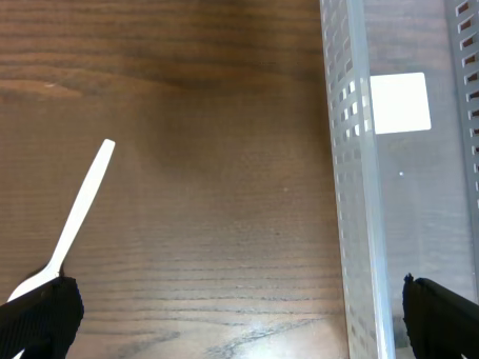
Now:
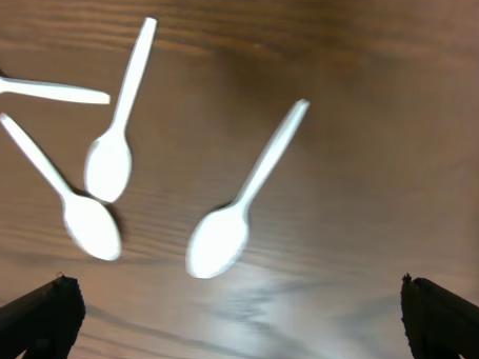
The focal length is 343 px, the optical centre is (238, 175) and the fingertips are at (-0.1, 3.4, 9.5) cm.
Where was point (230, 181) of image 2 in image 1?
[42, 241]
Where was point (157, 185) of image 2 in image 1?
out of view
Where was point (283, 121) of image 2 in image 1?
[92, 166]
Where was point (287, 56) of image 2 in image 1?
[87, 93]
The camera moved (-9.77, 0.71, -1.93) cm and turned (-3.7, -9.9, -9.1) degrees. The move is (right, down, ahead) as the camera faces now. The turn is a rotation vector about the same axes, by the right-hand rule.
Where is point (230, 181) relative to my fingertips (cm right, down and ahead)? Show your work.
In image 1: (42, 241)
Lens distortion: small
Corrected for the turn = (42, 241) rotated by (3.7, 9.9, 9.1) degrees = (110, 190)
Parallax in x = 110 - 230 = -120 px
Pixels from centre = 110 - 238 = -128 px
Depth = (focal length * move right - pixels from centre * move ahead) / parallax = (343 * (-9.77) - (-128) * (-1.93)) / (-120) = (-3351.11 - 247.04) / (-120) = -3598.15 / (-120) = 30.0 cm
Right of the camera = (x - centre x) * depth / focal length = (230 - 238) * 30.0 / 343 = -0.7 cm
Down from the camera = (y - centre y) * depth / focal length = (181 - 175) * 30.0 / 343 = 0.5 cm
From the fingertips = (right, down, depth) - fingertips = (-0.7, 0.5, 30.0) - (-0.1, 3.4, 9.5) = (-0.6, -2.9, 20.5) cm
Would the fingertips close on that exact spot? no
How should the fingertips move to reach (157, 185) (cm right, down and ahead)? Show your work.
In image 1: out of view, so can't triangulate
Depth ~ 30.2 cm
Right of the camera = (x - centre x) * depth / focal length = (157 - 238) * 30.2 / 343 = -7.1 cm
Down from the camera = (y - centre y) * depth / focal length = (185 - 175) * 30.2 / 343 = 0.9 cm
From the fingertips = (right, down, depth) - fingertips = (-7.1, 0.9, 30.2) - (-0.1, 3.4, 9.5) = (-7.0, -2.5, 20.7) cm
Would the fingertips close on that exact spot? no
